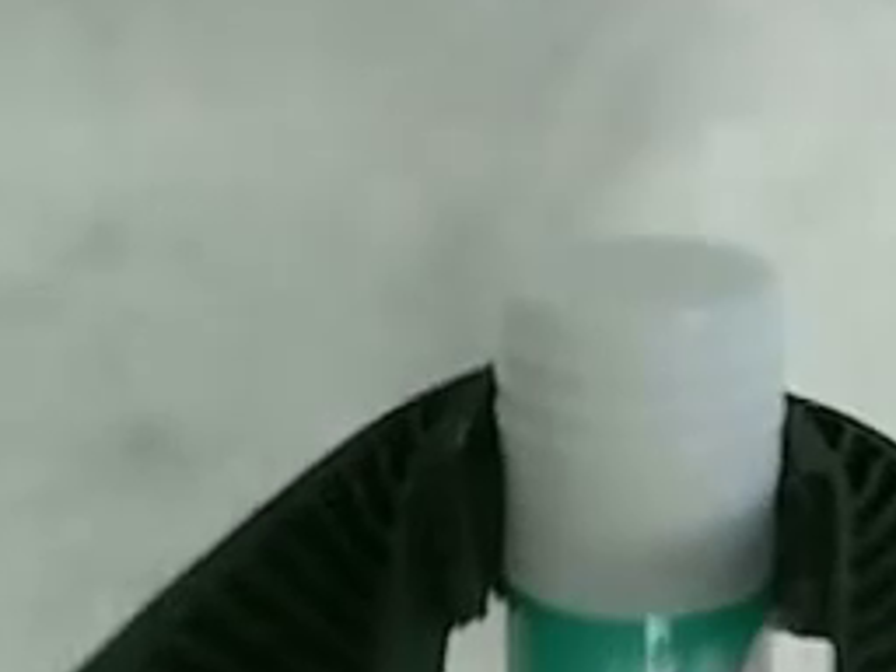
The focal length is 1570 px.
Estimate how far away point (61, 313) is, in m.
0.16
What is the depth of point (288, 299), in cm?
16.2
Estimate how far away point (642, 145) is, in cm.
16.4
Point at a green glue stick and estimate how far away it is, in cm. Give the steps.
Position in the image: (638, 362)
Opposite edges: (509, 628), (768, 628)
Apparent size = 768 - 509 = 259 px
True size ≈ 2.0 cm
Depth = focal length · true size / apparent size = 1570 · 2.0 / 259 = 12.1 cm
